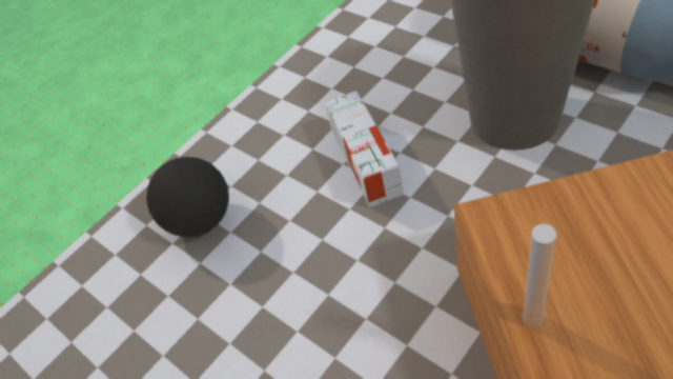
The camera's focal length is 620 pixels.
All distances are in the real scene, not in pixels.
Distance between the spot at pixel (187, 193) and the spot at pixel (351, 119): 9.7cm
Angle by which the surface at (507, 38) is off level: 84 deg
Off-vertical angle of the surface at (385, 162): 89 deg
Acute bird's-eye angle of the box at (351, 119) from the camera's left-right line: 71 deg
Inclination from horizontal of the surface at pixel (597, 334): 0 deg
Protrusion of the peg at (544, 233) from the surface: 5.3cm
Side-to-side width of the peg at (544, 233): 0.7cm
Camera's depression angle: 50 deg
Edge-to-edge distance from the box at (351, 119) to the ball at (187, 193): 6.6cm
